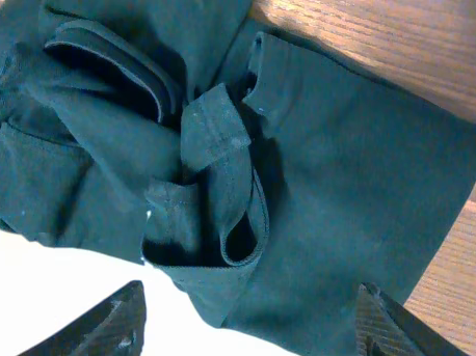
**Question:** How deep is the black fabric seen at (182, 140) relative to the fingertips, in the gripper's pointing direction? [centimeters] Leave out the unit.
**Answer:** 12.6

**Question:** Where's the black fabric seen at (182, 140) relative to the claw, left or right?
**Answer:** left

